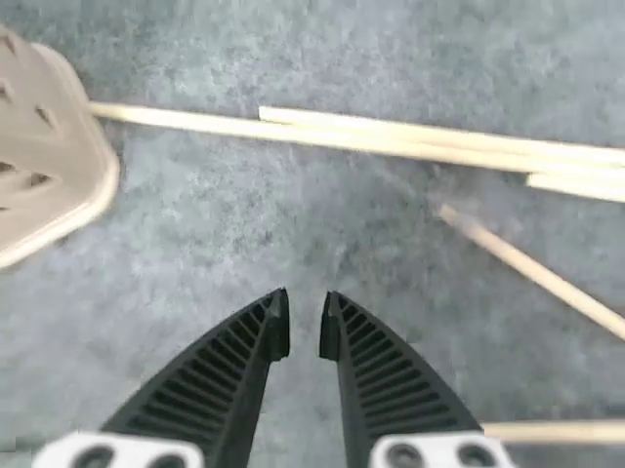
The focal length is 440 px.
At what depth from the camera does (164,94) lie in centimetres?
16.4

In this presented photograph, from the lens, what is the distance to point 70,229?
6.34 inches

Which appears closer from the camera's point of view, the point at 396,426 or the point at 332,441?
the point at 396,426

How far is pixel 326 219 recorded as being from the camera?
15.7 cm

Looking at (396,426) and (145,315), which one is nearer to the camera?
(396,426)

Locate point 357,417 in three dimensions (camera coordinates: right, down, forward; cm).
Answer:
(0.7, 3.6, 8.6)

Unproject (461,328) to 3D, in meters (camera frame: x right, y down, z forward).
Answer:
(0.047, 0.032, 0.150)

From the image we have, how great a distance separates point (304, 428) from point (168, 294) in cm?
6.7

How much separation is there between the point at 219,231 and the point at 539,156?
11.4 centimetres

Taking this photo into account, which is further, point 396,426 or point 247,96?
point 247,96

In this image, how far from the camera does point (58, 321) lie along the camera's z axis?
0.534 feet

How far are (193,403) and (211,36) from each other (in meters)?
0.134

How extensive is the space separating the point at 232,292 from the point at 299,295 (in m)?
0.024

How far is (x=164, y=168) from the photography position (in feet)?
0.537

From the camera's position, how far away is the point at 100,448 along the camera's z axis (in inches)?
2.80

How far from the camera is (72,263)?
0.164m

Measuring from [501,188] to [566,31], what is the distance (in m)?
0.060

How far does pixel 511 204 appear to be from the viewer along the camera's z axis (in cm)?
15.1

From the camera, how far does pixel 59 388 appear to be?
16.1 cm

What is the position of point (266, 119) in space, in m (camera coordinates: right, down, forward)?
(-0.020, -0.042, 0.159)

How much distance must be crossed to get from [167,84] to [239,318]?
99mm
